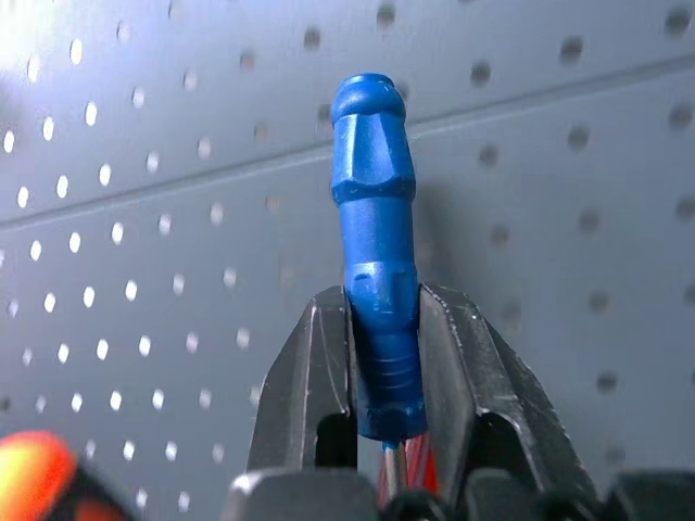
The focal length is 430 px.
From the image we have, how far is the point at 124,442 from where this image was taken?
0.574 ft

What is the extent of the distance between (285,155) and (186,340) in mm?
80

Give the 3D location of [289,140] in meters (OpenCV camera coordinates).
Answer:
(-0.020, -0.042, 0.146)

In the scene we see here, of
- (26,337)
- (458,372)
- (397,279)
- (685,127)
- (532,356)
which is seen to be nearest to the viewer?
(458,372)

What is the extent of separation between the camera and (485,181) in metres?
0.132

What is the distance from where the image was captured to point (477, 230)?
0.135 metres

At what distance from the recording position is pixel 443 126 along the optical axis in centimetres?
13.3

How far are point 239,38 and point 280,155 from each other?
0.043 meters

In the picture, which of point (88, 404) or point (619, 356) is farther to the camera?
point (88, 404)

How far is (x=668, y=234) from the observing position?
120mm

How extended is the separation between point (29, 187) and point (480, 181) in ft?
0.596

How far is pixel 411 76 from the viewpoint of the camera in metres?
0.134

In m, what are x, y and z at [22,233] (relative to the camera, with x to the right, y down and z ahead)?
(-0.142, -0.013, 0.186)

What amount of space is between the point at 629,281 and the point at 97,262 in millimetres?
190

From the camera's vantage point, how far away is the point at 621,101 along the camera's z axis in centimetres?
11.8

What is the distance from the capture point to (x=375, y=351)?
91mm

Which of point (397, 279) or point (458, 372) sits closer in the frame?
point (458, 372)

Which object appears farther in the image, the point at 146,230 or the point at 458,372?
the point at 146,230

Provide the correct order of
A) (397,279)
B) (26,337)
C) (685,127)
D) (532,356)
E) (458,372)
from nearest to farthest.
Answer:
1. (458,372)
2. (397,279)
3. (685,127)
4. (532,356)
5. (26,337)

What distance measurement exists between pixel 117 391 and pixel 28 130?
4.50 inches

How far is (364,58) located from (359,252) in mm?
77

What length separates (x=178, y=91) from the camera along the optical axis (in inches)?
6.12

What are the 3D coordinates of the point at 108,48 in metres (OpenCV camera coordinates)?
(-0.090, -0.081, 0.160)
